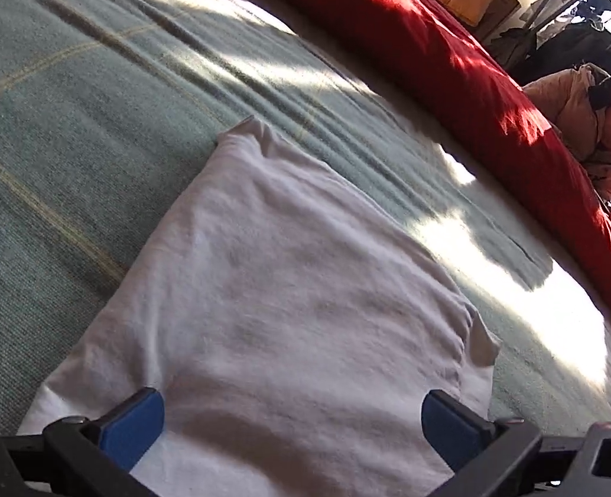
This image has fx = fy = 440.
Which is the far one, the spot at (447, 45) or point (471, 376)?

spot at (447, 45)

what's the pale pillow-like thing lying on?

a greenish-grey fabric with yellowish lines

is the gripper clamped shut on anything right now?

No, its two blue-padded fingers are wide apart and not clamped shut on anything.

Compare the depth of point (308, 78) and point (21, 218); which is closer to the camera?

point (21, 218)

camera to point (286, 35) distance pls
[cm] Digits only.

48.1

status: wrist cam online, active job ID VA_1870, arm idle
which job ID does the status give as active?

VA_1870

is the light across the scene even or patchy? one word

patchy

